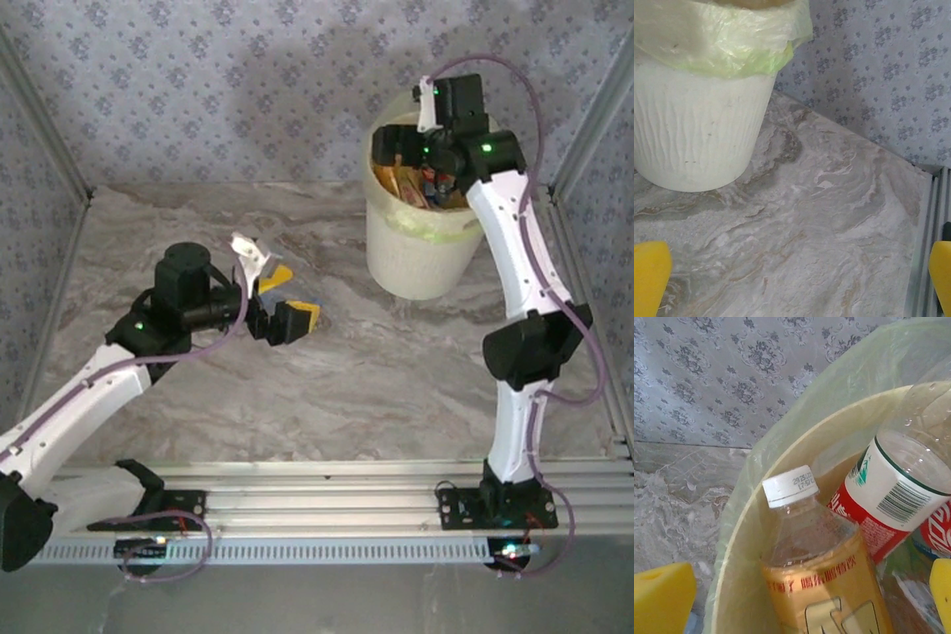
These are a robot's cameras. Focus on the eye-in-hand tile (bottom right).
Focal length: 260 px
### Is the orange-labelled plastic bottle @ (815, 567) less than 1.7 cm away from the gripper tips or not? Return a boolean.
false

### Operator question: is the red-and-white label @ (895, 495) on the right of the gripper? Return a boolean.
true

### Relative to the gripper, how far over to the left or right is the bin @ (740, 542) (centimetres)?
4.1 to the left

